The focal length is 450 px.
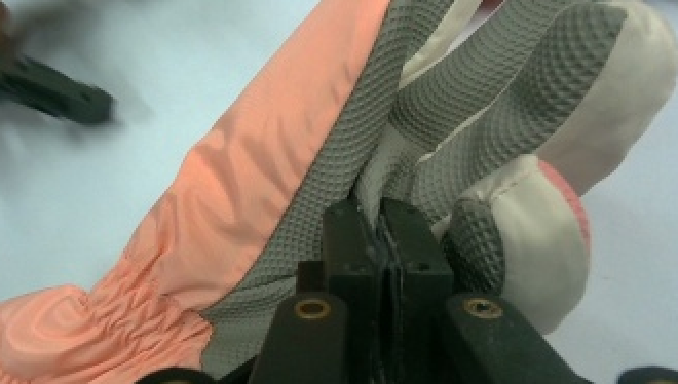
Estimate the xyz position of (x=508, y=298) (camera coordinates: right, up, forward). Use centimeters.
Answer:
(3.0, -1.9, 7.9)

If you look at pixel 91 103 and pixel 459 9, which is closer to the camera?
pixel 459 9

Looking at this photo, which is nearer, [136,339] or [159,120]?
[136,339]

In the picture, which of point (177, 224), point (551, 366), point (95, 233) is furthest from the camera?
point (95, 233)

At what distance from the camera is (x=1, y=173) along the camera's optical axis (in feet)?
0.724

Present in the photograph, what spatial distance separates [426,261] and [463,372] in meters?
0.021

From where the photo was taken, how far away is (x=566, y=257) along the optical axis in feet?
0.253

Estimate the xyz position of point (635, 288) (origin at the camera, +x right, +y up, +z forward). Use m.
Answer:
(0.093, -0.030, 0.140)

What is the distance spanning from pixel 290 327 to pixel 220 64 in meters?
0.184

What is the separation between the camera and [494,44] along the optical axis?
10.3 centimetres

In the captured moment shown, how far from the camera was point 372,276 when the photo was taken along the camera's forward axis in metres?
0.077

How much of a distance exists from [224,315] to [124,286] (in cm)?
4.2

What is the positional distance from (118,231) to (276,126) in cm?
10.9

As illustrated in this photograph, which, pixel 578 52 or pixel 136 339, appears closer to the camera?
pixel 578 52

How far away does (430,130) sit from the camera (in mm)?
124

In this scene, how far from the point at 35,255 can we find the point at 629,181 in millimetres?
241

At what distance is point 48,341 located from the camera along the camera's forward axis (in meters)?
0.142

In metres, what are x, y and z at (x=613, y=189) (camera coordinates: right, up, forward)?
(0.094, 0.001, 0.155)

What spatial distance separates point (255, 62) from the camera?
21.8 centimetres

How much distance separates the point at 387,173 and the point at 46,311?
0.420ft

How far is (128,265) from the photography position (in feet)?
0.522

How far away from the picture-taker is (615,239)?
0.148 metres

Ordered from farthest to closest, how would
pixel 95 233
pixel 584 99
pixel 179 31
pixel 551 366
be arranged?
1. pixel 179 31
2. pixel 95 233
3. pixel 584 99
4. pixel 551 366
